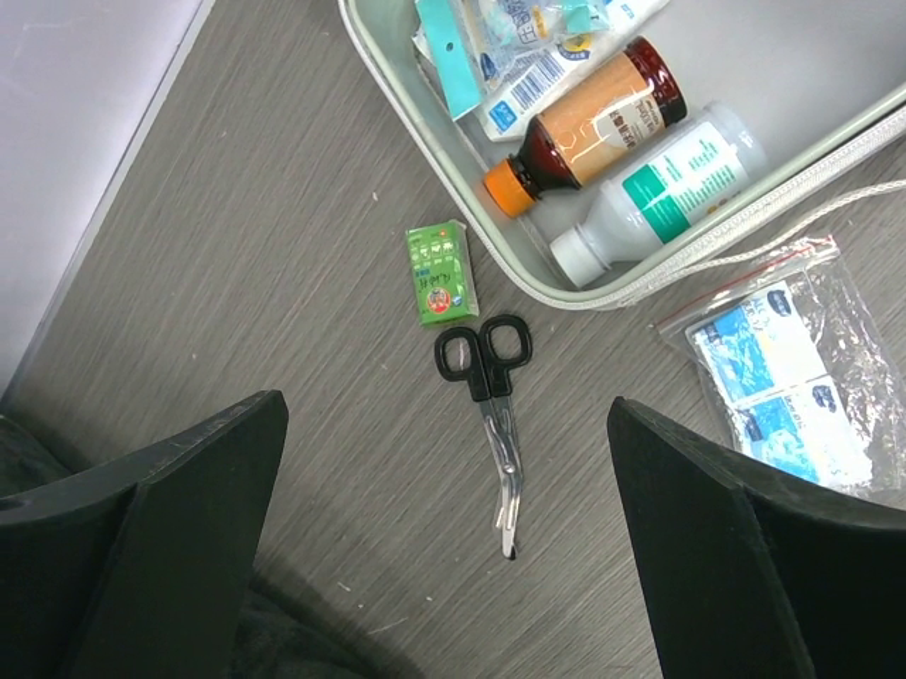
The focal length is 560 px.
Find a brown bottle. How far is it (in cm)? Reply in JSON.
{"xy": [630, 99], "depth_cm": 25.2}
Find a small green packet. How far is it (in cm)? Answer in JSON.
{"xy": [439, 248], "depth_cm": 32.9}
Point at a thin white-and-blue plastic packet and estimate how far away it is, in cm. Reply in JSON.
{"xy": [803, 382], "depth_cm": 26.6}
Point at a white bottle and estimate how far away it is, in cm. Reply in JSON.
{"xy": [705, 163], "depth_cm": 23.9}
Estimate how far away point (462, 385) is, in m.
0.35
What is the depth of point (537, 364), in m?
0.33
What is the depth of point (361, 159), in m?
0.37
